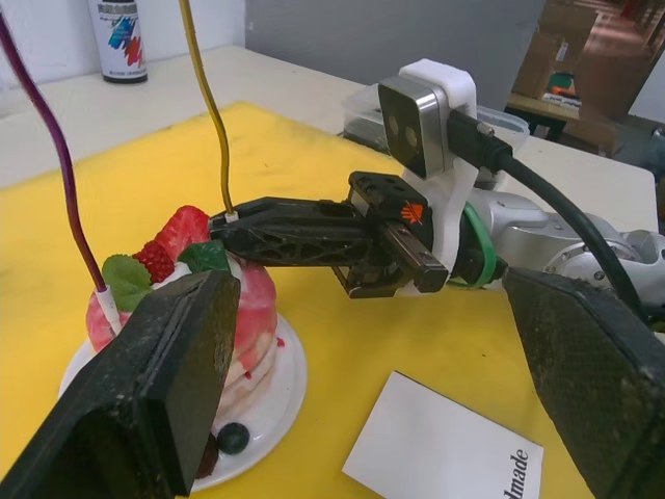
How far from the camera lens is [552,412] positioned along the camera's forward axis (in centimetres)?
8.1

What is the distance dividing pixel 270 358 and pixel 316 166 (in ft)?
0.889

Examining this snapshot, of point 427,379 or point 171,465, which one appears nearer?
point 171,465

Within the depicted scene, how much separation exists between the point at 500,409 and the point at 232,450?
0.150 m

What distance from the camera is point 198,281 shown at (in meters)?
0.083

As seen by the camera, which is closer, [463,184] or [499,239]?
[463,184]

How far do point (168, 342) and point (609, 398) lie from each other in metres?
0.070

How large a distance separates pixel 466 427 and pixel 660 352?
0.167m

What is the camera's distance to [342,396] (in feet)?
0.744

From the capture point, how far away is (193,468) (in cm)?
6.7

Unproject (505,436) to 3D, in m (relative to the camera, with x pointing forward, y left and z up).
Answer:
(0.208, -0.089, -0.095)

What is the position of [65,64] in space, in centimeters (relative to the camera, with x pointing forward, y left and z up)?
(57.2, 37.4, 26.2)

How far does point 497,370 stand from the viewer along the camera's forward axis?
0.253 meters

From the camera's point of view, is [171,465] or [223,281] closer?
[171,465]

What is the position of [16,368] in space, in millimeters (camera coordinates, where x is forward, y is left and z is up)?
(216, 167, -62)

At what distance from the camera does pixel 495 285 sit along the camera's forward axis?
0.238 metres

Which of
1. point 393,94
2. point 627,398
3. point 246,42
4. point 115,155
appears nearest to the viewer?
point 627,398

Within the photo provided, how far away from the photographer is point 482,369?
0.826 feet

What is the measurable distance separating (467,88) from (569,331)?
12.3cm

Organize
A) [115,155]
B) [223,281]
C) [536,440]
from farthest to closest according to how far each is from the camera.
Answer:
[115,155] → [536,440] → [223,281]

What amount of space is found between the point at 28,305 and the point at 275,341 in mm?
163

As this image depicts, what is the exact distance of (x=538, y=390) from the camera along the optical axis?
0.086 metres

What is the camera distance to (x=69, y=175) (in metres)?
0.118
